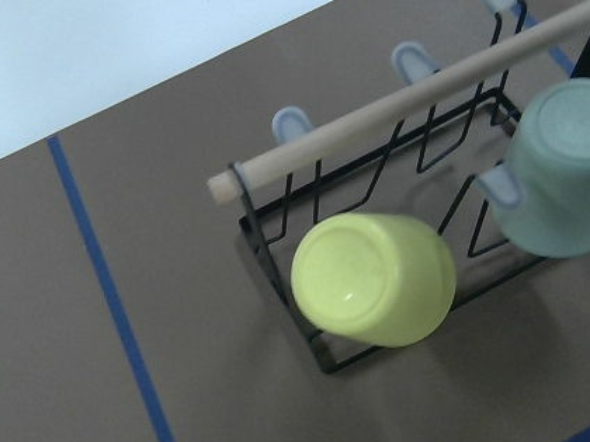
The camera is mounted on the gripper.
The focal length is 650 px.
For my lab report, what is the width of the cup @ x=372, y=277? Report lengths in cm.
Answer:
9.0 cm
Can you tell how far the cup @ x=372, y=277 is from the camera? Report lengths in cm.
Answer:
31.2 cm
